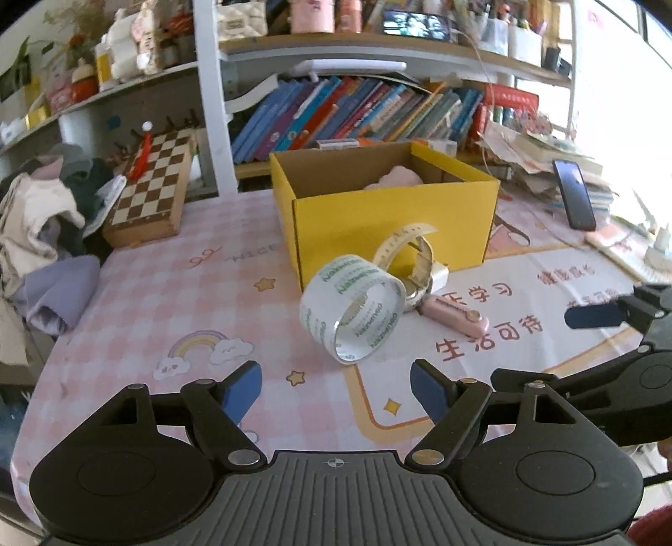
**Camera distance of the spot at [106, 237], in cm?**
Approximately 44.6 cm.

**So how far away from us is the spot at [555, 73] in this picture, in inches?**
That's 21.1 in.

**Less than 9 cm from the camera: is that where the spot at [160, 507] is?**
yes

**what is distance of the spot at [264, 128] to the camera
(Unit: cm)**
I'd estimate 63.3 cm.

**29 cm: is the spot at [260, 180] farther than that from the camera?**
yes

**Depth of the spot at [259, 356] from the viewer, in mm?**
The spot at [259, 356] sits about 279 mm away.

